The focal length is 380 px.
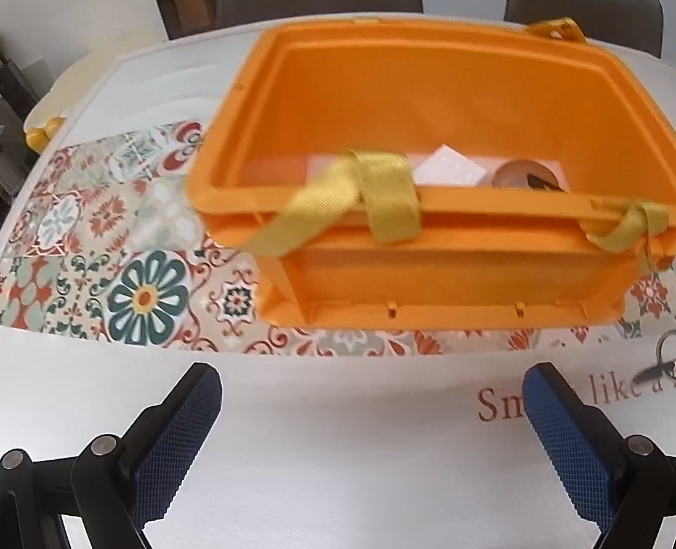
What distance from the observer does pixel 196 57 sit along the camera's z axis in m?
0.54

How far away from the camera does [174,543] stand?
0.21 meters

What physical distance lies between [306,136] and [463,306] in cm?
20.6

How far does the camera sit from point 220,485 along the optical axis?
0.757ft

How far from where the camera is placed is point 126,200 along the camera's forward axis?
376mm

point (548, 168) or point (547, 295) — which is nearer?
point (547, 295)

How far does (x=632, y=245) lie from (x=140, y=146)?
0.51 meters

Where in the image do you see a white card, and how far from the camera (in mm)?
[447, 169], 309 mm

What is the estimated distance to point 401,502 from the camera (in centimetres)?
21.6

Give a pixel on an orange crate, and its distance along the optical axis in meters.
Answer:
(438, 274), 0.226 meters

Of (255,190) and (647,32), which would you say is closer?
(255,190)

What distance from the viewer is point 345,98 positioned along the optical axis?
29.5 centimetres

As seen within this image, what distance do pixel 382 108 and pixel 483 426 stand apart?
0.27m

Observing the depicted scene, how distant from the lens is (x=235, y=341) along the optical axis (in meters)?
0.28

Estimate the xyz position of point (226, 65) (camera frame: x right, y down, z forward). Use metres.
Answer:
(-0.178, -0.318, 0.502)

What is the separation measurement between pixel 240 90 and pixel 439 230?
14.4 centimetres

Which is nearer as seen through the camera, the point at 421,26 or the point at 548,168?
the point at 421,26

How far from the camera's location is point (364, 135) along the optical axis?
0.33m

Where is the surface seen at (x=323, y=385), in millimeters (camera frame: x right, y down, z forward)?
(-11, 79, 262)
